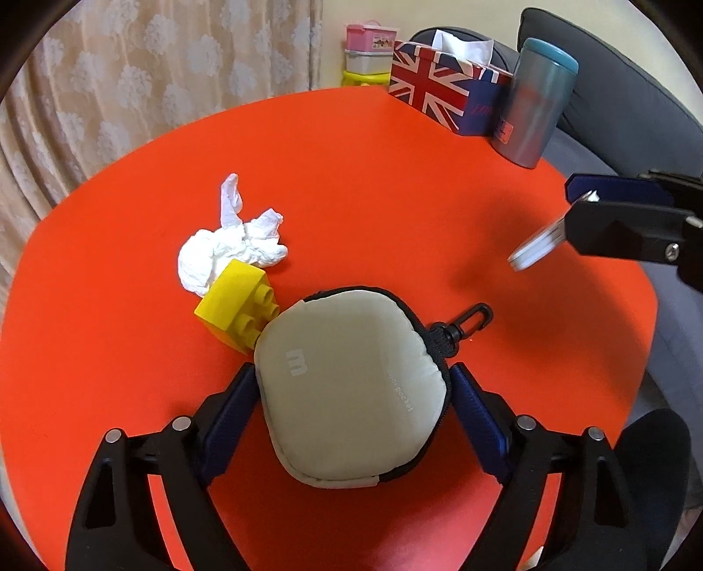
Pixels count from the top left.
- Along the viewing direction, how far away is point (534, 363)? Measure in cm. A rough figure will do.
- Estimated at 13 cm.
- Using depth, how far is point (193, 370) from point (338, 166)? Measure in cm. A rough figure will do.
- Best guess: 18 cm.
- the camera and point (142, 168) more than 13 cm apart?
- Yes.
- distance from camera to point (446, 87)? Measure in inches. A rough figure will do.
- Roughly 9 in from the viewpoint.
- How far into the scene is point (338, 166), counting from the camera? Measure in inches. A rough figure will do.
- Depth: 8 in.
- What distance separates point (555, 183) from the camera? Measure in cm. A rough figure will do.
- Roughly 24 cm.
